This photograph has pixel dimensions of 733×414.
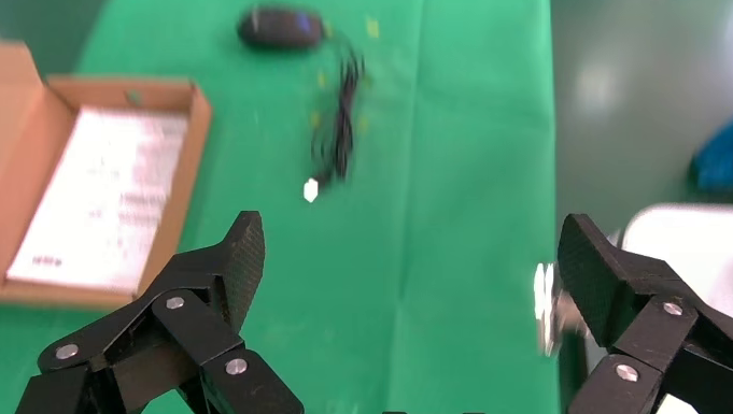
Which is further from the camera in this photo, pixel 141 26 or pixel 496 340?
pixel 141 26

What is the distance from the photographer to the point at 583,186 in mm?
498

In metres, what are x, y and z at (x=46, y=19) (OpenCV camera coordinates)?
(-0.434, -0.255, 0.645)

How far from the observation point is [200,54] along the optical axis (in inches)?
23.51

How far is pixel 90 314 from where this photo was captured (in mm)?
463

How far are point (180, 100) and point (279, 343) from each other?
297 mm

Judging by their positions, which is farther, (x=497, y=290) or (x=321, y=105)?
(x=321, y=105)

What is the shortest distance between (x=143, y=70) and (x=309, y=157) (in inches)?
10.06

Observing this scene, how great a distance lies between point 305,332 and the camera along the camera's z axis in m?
0.44

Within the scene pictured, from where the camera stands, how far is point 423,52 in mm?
575

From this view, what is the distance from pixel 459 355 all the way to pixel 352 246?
14.6 centimetres

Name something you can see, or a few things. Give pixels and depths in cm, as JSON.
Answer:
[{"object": "mouse", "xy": [278, 27], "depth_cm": 58.0}]

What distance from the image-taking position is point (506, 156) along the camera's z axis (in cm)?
50.6

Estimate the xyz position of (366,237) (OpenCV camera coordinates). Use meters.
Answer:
(0.001, 0.030, 0.478)

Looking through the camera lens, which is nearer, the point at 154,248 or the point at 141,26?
the point at 154,248

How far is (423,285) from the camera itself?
453 millimetres

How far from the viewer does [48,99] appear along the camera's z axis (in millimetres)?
528

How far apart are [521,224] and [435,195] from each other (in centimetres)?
9.3
